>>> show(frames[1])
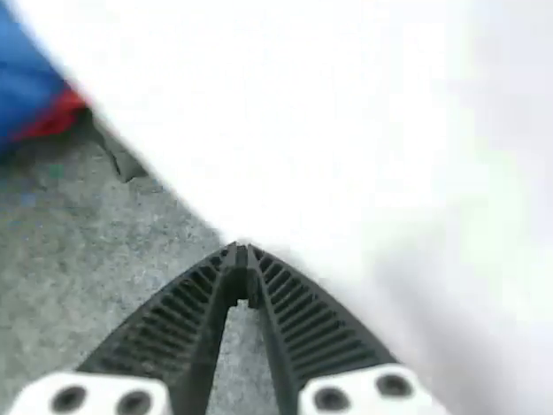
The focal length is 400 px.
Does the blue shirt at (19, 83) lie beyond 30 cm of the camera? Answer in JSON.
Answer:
{"answer": false}
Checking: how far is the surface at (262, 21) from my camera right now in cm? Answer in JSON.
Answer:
{"answer_cm": 13.8}
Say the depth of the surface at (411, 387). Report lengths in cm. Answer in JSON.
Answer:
{"answer_cm": 7.8}
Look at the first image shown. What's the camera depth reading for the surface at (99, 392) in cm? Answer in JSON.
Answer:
{"answer_cm": 7.0}
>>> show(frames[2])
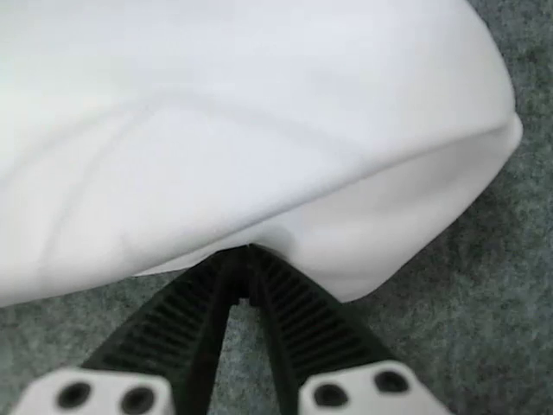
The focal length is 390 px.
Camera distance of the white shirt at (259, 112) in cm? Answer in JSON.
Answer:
{"answer_cm": 11.5}
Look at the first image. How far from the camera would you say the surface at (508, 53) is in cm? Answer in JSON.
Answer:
{"answer_cm": 13.9}
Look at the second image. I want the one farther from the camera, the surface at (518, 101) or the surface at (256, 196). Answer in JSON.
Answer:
{"answer": "surface at (518, 101)"}
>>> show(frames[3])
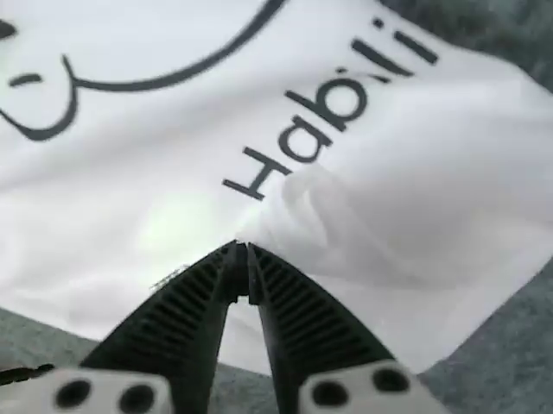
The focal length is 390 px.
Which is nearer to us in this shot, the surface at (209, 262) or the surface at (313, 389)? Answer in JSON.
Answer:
{"answer": "surface at (313, 389)"}
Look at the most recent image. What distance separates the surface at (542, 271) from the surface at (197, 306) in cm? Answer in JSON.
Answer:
{"answer_cm": 12.5}
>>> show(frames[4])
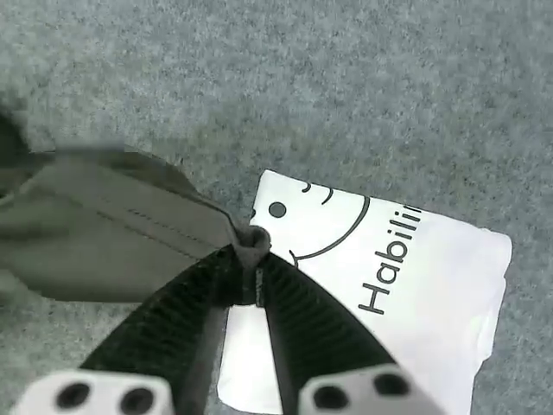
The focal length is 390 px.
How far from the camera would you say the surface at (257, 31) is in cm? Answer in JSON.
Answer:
{"answer_cm": 24.2}
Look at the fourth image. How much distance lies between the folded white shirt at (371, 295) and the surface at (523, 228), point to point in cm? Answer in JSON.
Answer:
{"answer_cm": 12.3}
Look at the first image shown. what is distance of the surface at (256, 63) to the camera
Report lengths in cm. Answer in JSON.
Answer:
{"answer_cm": 13.7}
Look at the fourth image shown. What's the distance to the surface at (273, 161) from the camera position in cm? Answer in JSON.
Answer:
{"answer_cm": 24.7}
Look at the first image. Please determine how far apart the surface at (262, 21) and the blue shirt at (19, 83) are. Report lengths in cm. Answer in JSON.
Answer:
{"answer_cm": 8.5}
